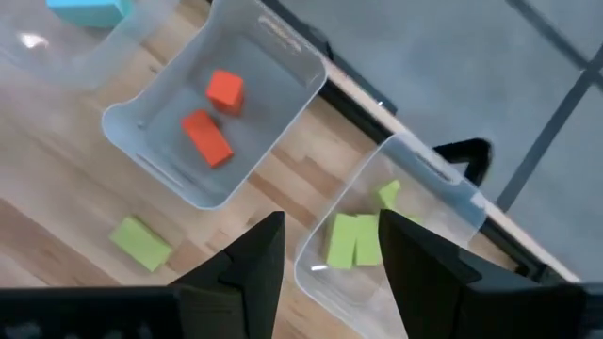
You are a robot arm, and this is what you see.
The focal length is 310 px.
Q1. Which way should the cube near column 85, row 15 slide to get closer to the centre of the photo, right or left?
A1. right

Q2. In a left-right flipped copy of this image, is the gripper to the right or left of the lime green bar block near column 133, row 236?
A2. left

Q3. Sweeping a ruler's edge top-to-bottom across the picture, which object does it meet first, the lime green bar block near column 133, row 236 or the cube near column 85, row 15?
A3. the cube

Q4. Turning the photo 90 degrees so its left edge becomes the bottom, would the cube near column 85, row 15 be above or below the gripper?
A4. below

